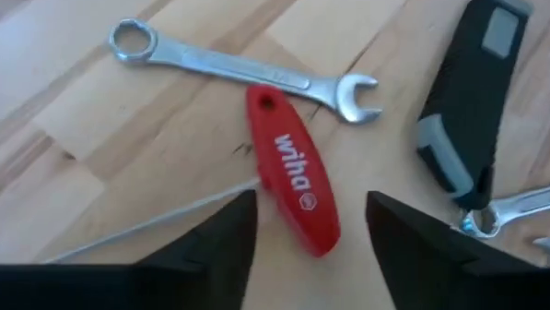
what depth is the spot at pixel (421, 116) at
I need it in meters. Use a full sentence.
In camera coordinates, the spot at pixel (421, 116) has a depth of 0.134m.
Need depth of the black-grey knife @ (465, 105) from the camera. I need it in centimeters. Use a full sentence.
The estimated depth of the black-grey knife @ (465, 105) from the camera is 12.9cm.
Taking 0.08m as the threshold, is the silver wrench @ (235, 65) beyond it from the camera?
Yes
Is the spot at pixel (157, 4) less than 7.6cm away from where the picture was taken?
No
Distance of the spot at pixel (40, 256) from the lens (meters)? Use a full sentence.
Measured from the camera, the spot at pixel (40, 256) is 0.118m away.
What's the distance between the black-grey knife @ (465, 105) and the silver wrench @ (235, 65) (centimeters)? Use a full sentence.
The vector from the black-grey knife @ (465, 105) to the silver wrench @ (235, 65) has a length of 10.6cm.
